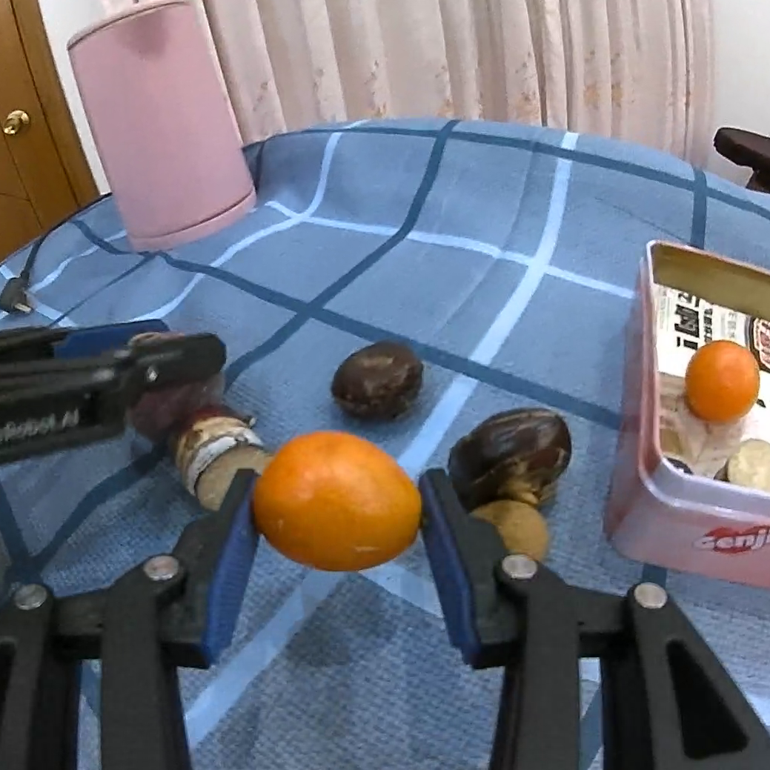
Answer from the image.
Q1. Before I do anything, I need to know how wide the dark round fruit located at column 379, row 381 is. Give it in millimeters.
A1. 39 mm

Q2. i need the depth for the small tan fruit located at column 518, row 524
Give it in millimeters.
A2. 122 mm

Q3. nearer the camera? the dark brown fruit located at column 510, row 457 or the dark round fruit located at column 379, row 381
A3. the dark brown fruit

